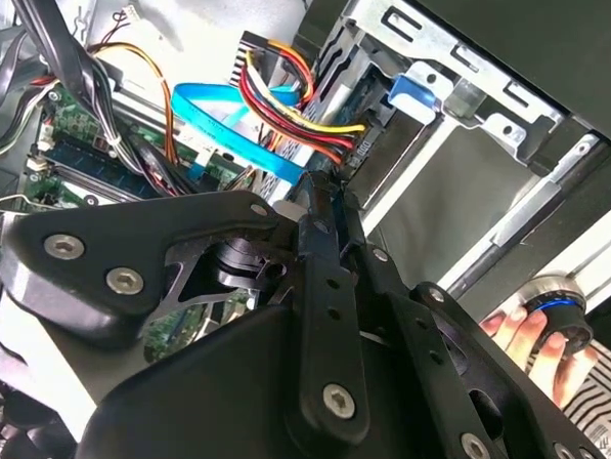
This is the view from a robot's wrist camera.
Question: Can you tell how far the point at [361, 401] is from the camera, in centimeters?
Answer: approximately 6.6 cm

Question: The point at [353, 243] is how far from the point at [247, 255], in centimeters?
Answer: approximately 3.8 cm

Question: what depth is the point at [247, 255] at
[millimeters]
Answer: approximately 107 mm

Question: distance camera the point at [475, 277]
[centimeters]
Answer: approximately 16.9 cm

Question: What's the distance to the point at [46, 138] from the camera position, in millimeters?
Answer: approximately 278 mm

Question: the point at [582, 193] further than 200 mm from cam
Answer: no

